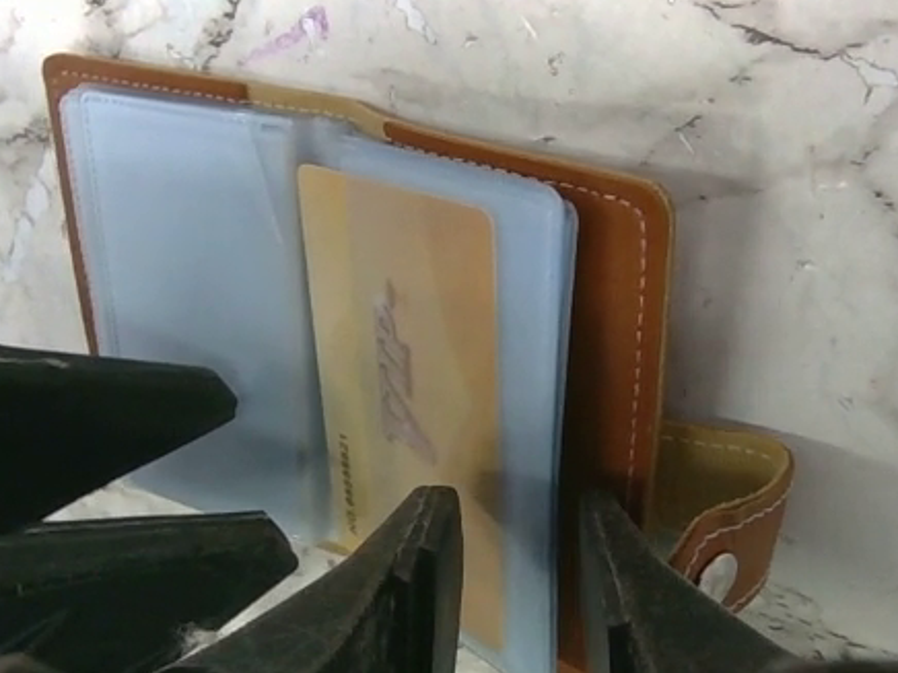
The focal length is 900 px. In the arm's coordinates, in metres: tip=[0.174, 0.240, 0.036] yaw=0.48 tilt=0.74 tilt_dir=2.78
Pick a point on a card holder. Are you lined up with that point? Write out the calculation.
Card holder: at (699, 476)
Going straight down, the gripper lands at: (523, 502)
Gap right in the picture: about 0.025 m
Gap up in the picture: about 0.004 m
Picture right, in the arm's axes = (cos(yaw), sin(yaw)) = (cos(0.48), sin(0.48)) = (0.887, 0.462)
Picture up, in the arm's axes = (-sin(yaw), cos(yaw)) = (-0.462, 0.887)
Move = gap right * picture right + gap up * picture up = 0.025 * (0.887, 0.462) + 0.004 * (-0.462, 0.887) = (0.020, 0.015) m
Target = tip + move = (0.174, 0.240) + (0.020, 0.015) = (0.194, 0.255) m
Distance to move = sqrt(0.020^2 + 0.015^2) = 0.025 m
Lined up (within 0.02 m)? 0.025 >= 0.02, so no
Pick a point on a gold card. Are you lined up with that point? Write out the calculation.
Gold card: at (400, 245)
Going straight down, the gripper lands at: (523, 502)
Gap right in the picture: about -0.024 m
Gap up in the picture: about 0.041 m
Picture right, in the arm's axes = (cos(yaw), sin(yaw)) = (cos(0.48), sin(0.48)) = (0.887, 0.462)
Picture up, in the arm's axes = (-sin(yaw), cos(yaw)) = (-0.462, 0.887)
Move = gap right * picture right + gap up * picture up = -0.024 * (0.887, 0.462) + 0.041 * (-0.462, 0.887) = (-0.040, 0.025) m
Target = tip + move = (0.174, 0.240) + (-0.040, 0.025) = (0.134, 0.265) m
Distance to move = sqrt((-0.040)^2 + 0.025^2) = 0.047 m
Lined up (within 0.02 m)? 0.047 >= 0.02, so no
